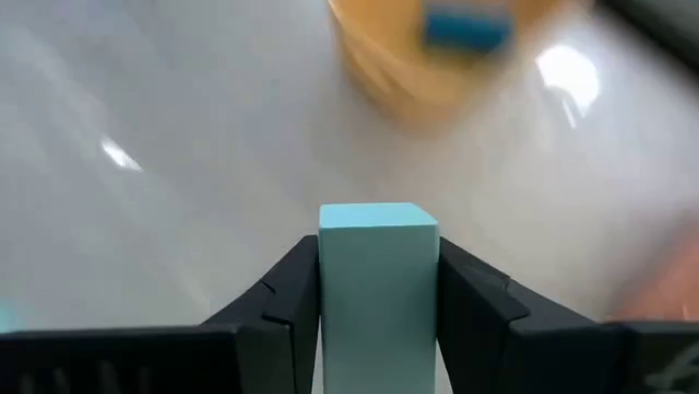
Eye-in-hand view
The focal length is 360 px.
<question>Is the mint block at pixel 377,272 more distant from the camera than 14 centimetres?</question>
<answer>No.</answer>
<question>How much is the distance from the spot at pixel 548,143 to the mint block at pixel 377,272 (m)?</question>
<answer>0.213 metres</answer>
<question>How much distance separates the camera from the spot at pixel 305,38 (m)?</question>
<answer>Estimated at 0.266 metres.</answer>
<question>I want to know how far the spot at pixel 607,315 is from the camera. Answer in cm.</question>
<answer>Estimated at 20.6 centimetres.</answer>
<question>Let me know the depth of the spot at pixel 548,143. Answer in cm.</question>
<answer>Somewhere near 24.3 centimetres.</answer>
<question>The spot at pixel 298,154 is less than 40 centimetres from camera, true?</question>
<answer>Yes.</answer>
